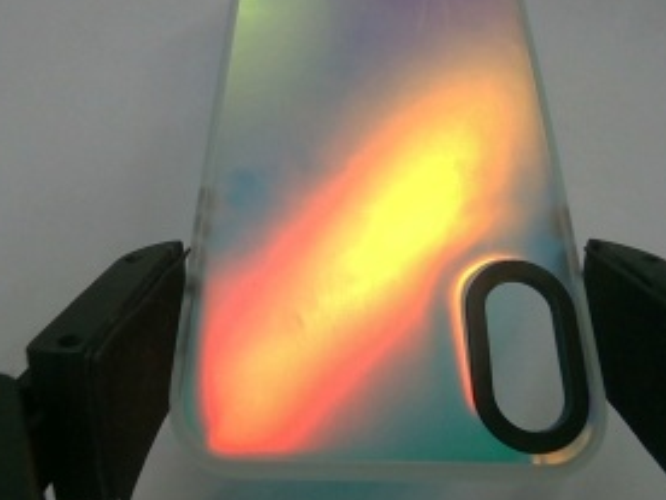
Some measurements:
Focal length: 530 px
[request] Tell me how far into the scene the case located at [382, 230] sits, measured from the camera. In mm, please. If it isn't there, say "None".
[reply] 91 millimetres
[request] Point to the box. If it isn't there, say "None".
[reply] None
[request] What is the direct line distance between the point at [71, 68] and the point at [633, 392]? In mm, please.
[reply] 192 millimetres
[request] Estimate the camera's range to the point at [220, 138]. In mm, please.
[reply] 98 millimetres
